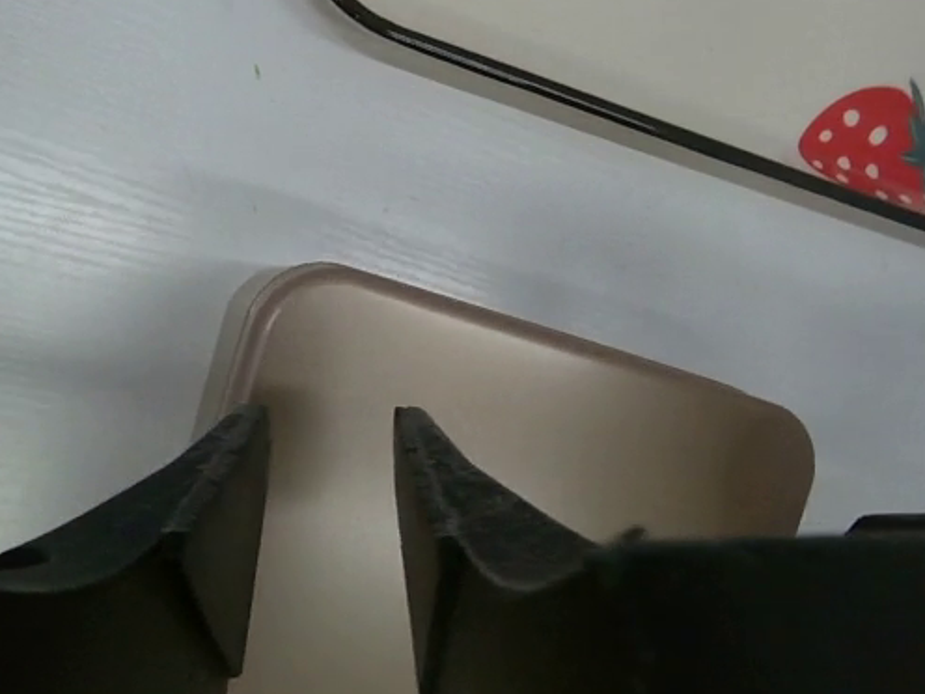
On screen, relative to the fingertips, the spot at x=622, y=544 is lower.
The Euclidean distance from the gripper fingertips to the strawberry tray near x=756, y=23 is 10.3 inches.
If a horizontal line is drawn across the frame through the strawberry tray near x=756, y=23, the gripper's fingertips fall below it.
